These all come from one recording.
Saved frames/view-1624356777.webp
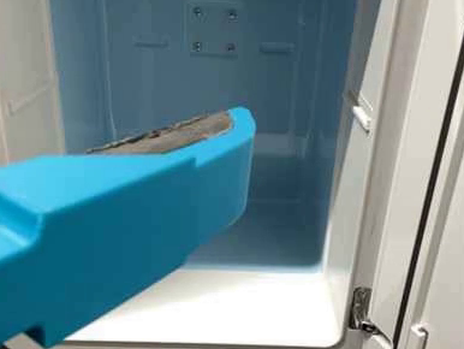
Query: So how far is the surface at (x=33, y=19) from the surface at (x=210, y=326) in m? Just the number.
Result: 0.230
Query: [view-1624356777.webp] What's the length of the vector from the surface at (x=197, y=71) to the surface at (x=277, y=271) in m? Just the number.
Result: 0.177
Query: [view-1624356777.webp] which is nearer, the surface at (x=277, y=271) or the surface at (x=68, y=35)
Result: surface at (x=68, y=35)
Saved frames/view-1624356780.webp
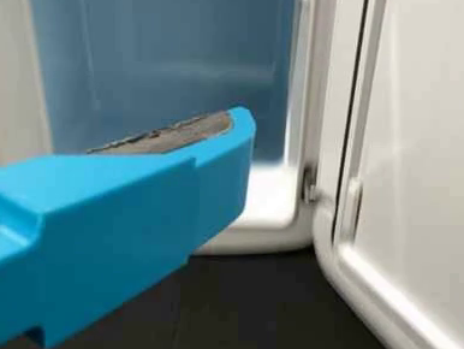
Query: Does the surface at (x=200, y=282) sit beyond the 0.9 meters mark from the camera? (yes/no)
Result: no
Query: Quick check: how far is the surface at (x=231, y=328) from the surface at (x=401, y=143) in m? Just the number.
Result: 0.157
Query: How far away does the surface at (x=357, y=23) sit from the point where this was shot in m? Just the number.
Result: 0.309
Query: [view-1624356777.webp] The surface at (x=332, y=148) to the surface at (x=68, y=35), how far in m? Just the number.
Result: 0.204
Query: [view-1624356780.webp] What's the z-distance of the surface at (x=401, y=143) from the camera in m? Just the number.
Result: 0.292
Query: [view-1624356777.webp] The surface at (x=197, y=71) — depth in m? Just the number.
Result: 0.437
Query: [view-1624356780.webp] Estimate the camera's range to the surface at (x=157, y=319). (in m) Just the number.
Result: 0.345
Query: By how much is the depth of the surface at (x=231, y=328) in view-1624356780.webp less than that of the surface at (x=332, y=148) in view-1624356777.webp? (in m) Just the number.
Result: 0.064
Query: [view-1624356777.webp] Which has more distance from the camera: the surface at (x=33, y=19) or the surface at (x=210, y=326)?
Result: surface at (x=210, y=326)
